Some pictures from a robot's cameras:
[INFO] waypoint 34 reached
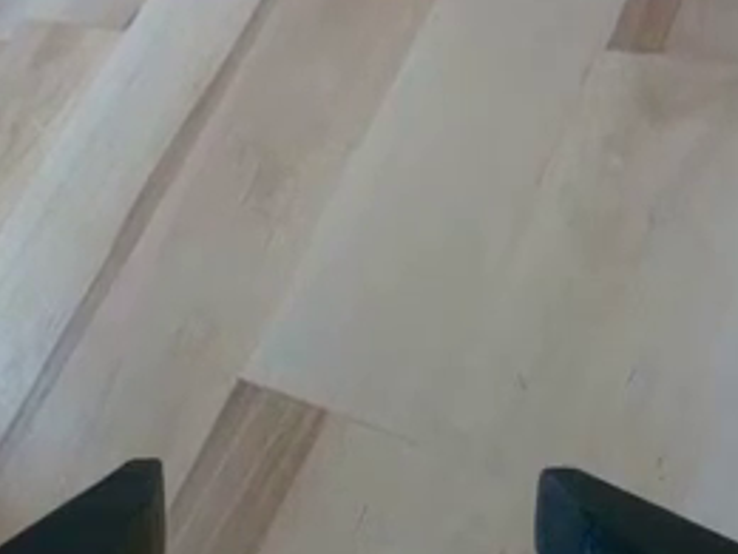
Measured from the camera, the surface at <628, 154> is 192 mm away.
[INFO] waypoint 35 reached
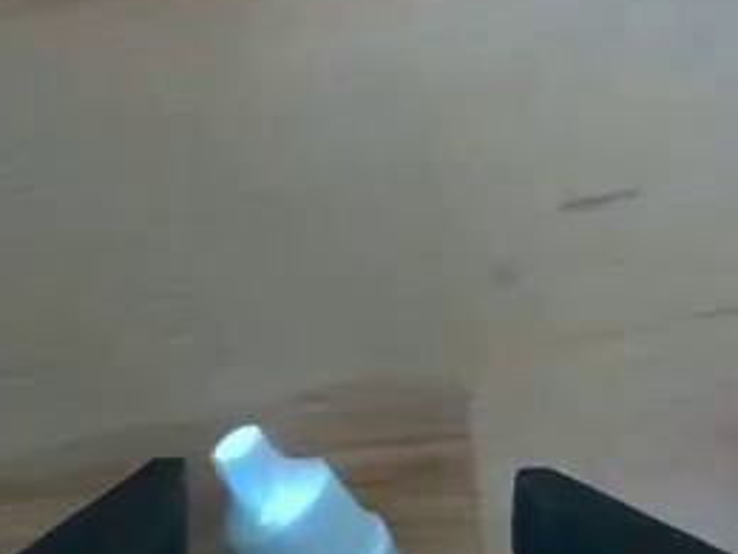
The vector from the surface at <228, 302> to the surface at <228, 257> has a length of 5 mm.
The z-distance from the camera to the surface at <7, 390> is 101 mm.
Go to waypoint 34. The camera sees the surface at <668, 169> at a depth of 187 mm.
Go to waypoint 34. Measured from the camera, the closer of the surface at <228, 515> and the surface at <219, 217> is the surface at <228, 515>.
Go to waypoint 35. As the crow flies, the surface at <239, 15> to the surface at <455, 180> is 31 mm.
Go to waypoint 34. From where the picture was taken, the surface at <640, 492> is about 157 mm away.
